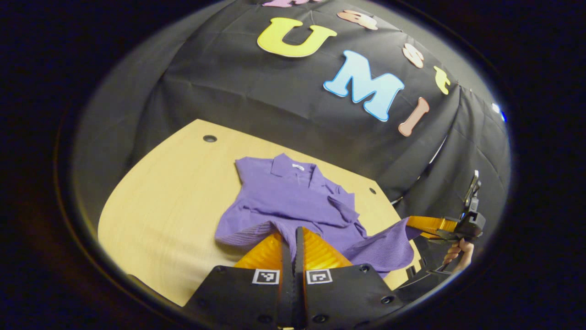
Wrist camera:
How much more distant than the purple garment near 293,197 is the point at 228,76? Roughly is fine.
about 13 centimeters
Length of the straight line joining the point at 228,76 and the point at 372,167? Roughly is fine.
about 103 centimeters
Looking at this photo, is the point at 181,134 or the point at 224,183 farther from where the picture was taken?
the point at 181,134
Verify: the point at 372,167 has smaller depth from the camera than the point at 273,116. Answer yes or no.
no
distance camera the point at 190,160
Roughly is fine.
about 39 centimeters
